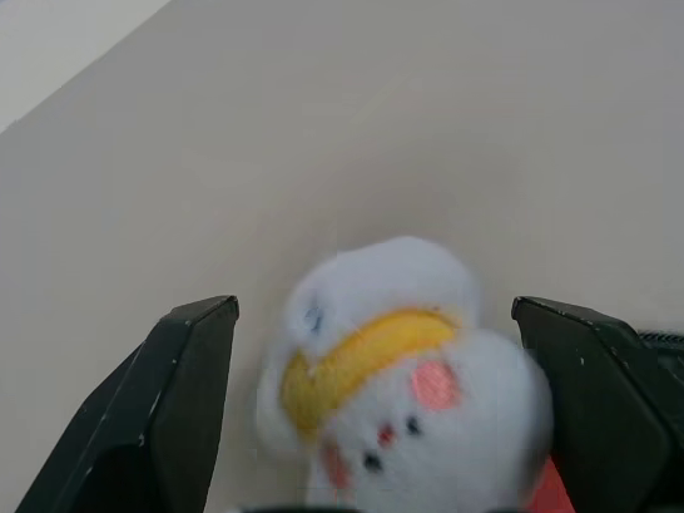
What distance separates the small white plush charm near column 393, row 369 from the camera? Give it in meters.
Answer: 0.085 m.
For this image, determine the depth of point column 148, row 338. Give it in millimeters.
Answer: 74 mm.
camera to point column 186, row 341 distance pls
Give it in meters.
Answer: 0.073 m.
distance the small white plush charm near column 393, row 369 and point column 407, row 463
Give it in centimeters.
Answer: 1.6 cm.
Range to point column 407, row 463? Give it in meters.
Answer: 0.076 m.
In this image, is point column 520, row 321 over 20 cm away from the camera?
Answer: No.
